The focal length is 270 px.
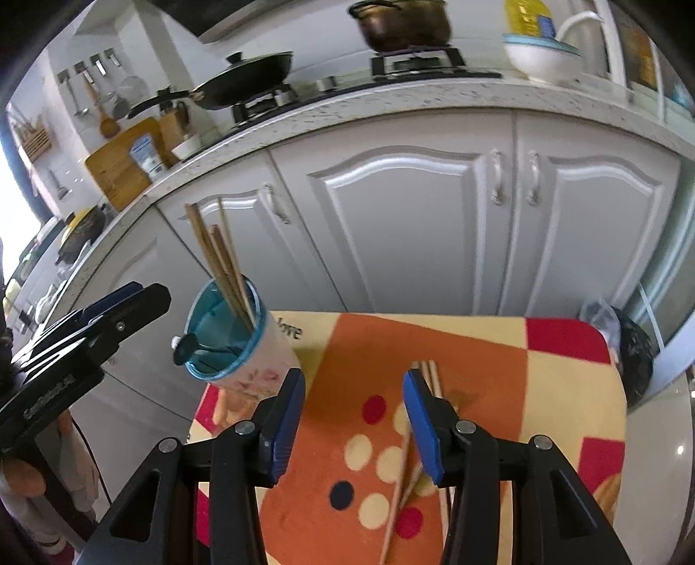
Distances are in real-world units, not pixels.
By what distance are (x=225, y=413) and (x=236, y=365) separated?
0.162m

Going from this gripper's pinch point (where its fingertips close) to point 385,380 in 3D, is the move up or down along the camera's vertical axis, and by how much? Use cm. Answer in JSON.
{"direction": "down", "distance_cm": 5.0}

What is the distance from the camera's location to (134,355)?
1.850 ft

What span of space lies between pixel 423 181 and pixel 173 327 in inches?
31.19

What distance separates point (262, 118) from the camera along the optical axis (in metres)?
0.424

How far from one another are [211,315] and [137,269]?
1.658ft

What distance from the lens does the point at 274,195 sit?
52.4 centimetres

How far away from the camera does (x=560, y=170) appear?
12.36 inches

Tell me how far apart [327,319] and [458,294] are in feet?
1.318

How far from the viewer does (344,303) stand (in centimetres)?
80.5

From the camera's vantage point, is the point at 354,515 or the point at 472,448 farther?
the point at 354,515

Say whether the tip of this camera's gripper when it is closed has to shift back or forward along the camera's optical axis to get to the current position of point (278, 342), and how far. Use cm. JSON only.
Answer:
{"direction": "forward", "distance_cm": 16.6}

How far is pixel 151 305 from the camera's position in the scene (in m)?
0.116

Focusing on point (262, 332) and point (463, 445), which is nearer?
point (463, 445)

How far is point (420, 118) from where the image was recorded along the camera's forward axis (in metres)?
0.333

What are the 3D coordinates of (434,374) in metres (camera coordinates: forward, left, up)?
(0.292, -0.097, -0.076)

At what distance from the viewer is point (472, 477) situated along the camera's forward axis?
55 mm

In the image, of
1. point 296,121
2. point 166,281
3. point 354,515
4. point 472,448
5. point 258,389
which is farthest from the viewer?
point 166,281

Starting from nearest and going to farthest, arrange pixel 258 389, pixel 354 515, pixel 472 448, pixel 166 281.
pixel 472 448 → pixel 354 515 → pixel 258 389 → pixel 166 281

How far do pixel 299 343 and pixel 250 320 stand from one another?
92 mm

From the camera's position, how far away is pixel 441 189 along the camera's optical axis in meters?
0.434

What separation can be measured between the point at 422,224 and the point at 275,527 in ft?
1.845

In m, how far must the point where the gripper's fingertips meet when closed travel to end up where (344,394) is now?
0.200

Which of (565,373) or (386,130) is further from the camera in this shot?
(386,130)

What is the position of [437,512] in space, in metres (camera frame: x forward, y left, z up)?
(0.200, -0.087, -0.204)

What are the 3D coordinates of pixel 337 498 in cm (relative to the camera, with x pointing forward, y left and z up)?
(23.8, 1.4, -20.7)

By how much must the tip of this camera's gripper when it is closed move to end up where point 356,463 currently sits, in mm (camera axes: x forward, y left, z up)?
(130, -6, -134)
